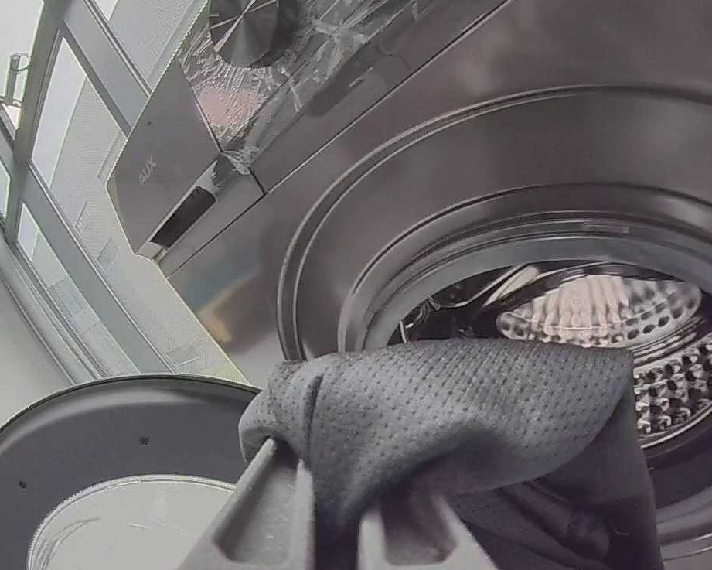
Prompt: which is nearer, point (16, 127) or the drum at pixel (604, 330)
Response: The drum at pixel (604, 330) is closest.

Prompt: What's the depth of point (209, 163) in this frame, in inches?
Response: Roughly 10.0 inches.

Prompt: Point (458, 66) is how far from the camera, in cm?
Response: About 16.1 centimeters.

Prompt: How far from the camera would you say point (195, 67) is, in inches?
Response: 8.9 inches, roughly.

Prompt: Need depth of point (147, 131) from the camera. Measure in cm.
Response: Estimated at 28.5 centimeters.

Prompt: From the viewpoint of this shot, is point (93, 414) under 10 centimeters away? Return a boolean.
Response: false

